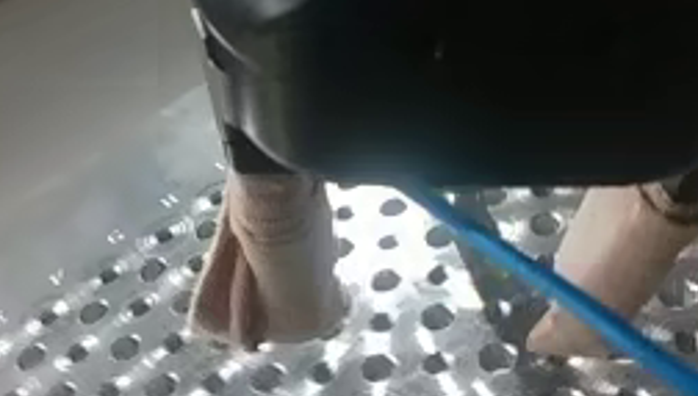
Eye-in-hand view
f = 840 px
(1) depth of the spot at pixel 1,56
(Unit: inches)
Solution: 79.8 in
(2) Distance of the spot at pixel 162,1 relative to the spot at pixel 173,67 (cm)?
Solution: 31.8 cm
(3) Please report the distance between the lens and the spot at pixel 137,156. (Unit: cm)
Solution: 29.3 cm
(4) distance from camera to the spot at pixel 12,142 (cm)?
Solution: 171.8 cm
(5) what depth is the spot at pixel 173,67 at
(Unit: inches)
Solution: 70.4 in
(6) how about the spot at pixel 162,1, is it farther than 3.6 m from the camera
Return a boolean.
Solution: False
